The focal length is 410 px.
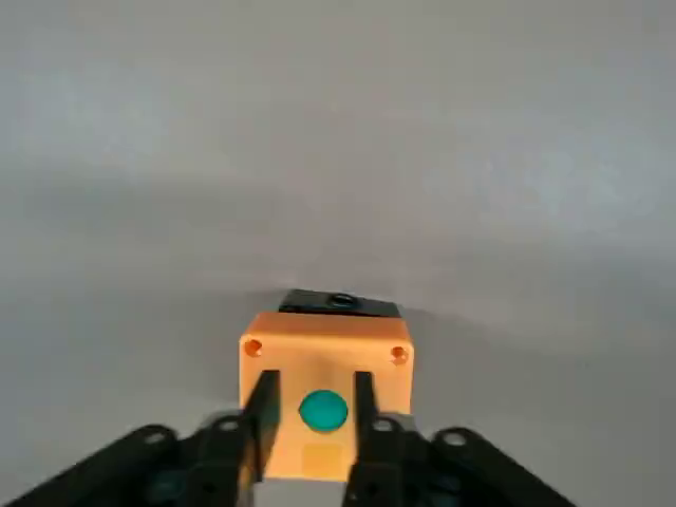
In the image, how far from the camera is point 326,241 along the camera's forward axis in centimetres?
25.2

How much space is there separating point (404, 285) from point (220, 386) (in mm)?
137

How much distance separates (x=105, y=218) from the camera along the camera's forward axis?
253mm

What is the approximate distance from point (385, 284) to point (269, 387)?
0.134 m

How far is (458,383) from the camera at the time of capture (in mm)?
265

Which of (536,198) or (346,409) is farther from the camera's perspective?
(536,198)

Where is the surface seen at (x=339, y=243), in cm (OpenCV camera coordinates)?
(0.0, -1.0, 25.2)

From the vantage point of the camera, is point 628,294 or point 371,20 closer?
point 371,20

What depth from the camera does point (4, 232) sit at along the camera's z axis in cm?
25.6

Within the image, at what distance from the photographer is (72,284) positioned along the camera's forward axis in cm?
26.1

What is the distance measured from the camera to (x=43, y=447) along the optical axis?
0.918 ft

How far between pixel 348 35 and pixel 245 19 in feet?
0.194

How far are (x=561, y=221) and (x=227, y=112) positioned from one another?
0.690 ft

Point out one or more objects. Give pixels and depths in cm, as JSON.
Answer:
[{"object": "green button", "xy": [324, 410], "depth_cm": 18.0}, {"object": "orange button box", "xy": [325, 364], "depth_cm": 17.9}, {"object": "black block", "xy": [338, 302], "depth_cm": 23.9}]

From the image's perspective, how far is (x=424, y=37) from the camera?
0.232 meters

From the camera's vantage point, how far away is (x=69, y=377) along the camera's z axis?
0.889 feet

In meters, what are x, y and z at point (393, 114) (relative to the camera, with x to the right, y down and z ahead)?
(0.031, -0.085, 0.239)
